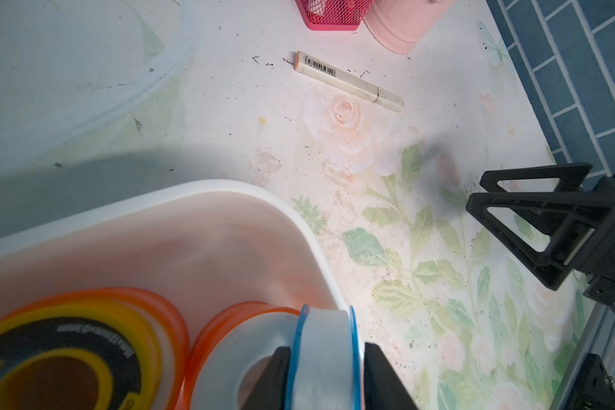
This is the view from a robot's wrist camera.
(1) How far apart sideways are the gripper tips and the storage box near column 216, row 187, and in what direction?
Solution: 52 millimeters to the left
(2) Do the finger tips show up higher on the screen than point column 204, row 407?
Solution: yes
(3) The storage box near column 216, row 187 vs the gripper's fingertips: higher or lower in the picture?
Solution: higher
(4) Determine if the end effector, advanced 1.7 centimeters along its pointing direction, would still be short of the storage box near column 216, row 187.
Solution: yes
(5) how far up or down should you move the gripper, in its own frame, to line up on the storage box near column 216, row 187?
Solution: 48 millimeters up
